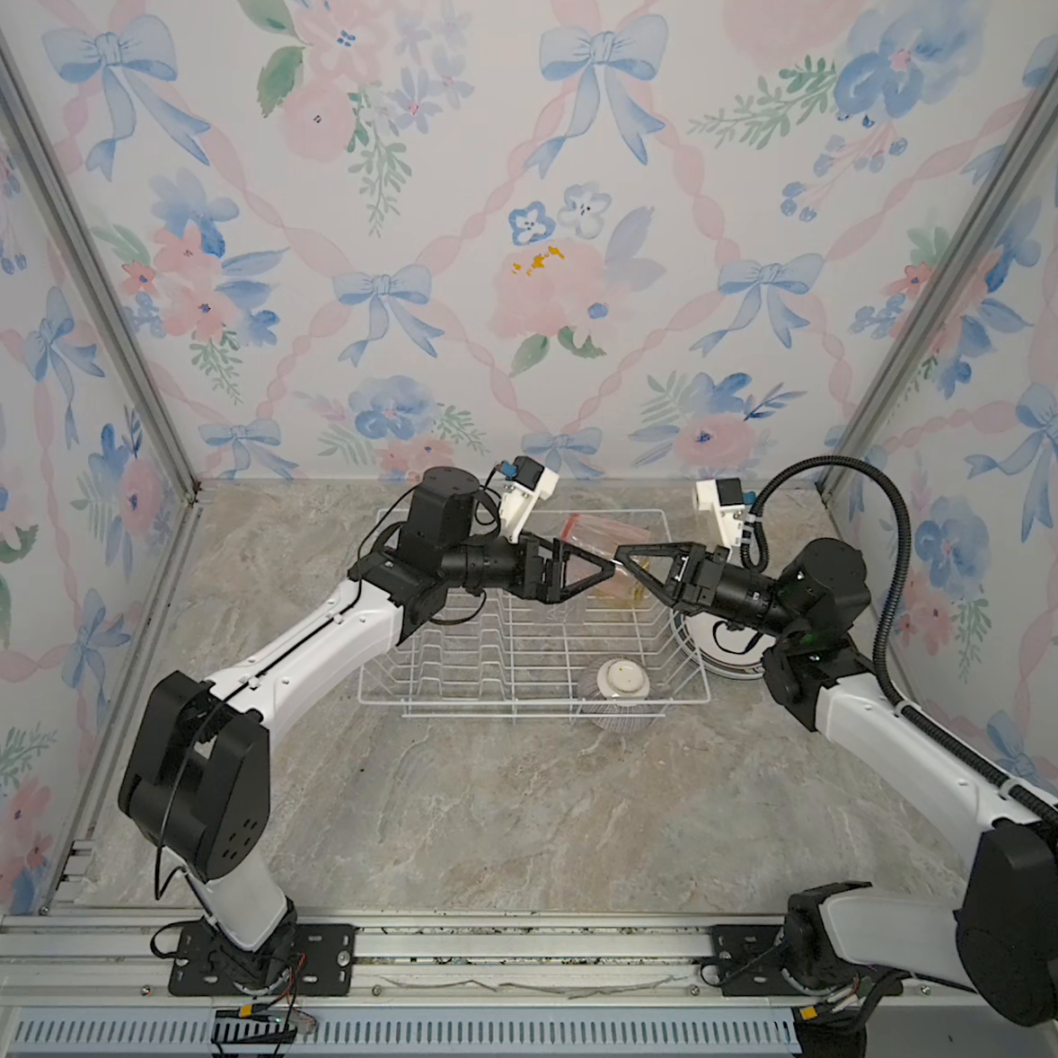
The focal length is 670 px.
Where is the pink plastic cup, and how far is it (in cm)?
(596, 533), 116.6 cm
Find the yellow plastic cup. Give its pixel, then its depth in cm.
(631, 596), 70.9 cm
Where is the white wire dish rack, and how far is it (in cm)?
(618, 637), 102.7 cm
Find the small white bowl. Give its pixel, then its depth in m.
(619, 678), 0.902 m
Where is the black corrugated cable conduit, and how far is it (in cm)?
(1018, 791), 45.5 cm
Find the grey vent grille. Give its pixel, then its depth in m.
(80, 1033), 0.717 m
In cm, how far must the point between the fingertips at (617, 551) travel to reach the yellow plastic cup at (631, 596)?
5.0
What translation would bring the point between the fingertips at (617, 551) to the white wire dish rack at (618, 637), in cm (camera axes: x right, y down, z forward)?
6.9, 13.0, 31.0
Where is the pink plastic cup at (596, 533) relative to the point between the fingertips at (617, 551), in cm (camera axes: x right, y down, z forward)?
6.2, -3.3, 44.8
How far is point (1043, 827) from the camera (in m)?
0.442
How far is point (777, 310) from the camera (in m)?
1.001
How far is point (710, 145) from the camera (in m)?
0.837
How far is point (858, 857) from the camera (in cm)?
83.2
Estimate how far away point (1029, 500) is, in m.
0.826
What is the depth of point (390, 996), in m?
0.741
